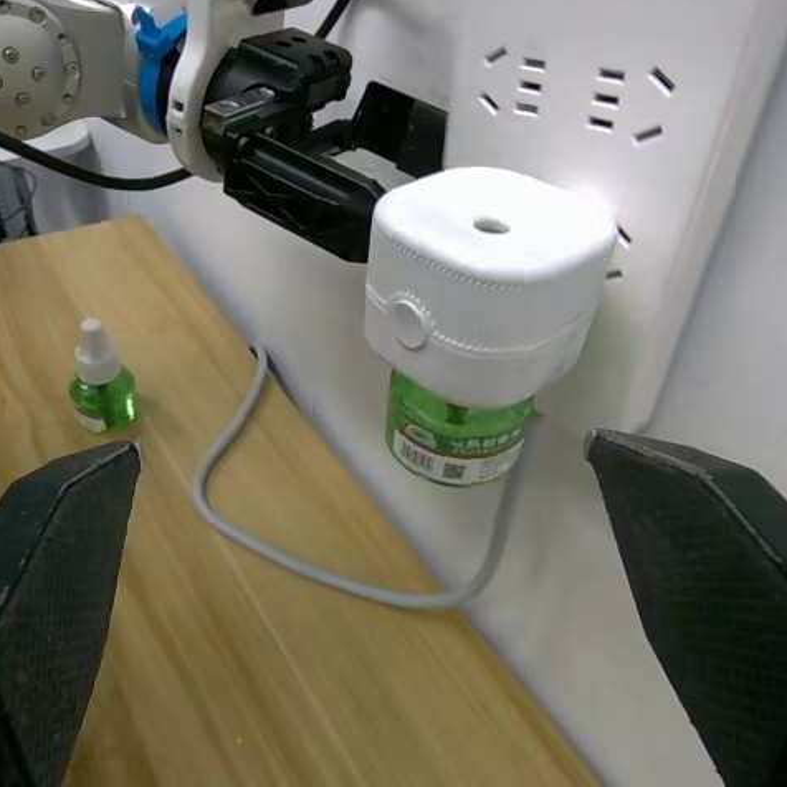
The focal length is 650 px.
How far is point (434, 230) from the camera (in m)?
0.16
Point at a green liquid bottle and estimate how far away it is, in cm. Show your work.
Location: (458, 434)
Opposite edges: (387, 421), (520, 447)
Size in pixels = √((520 - 387)² + (447 - 421)²) = 136 px
Real size ≈ 4.5 cm
Distance = focal length · real size / size in pixels = 650 · 4.5 / 136 = 21.5 cm
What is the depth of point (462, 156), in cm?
21.6
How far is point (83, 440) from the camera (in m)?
0.43
